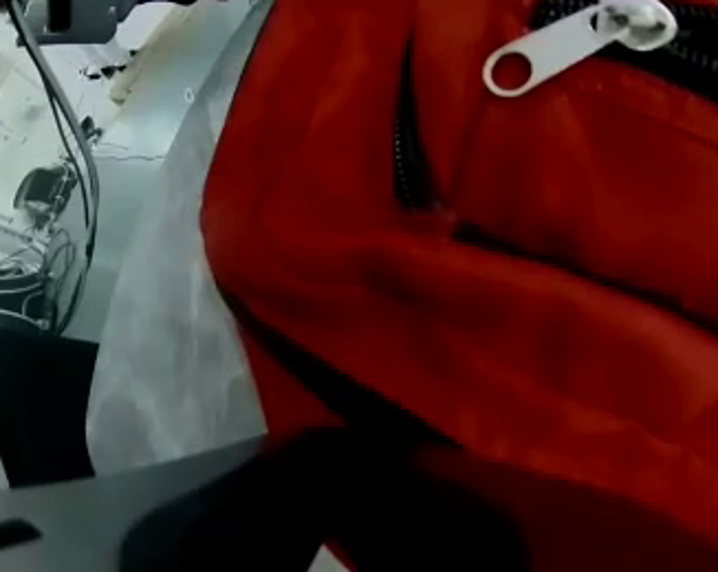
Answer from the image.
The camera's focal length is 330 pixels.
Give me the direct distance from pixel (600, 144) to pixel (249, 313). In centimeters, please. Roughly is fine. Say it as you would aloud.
Twelve centimetres
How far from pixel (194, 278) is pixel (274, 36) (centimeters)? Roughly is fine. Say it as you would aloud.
Eleven centimetres
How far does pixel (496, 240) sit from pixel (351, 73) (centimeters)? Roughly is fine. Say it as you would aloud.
Nine centimetres
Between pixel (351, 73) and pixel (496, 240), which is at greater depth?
Pixel (351, 73)
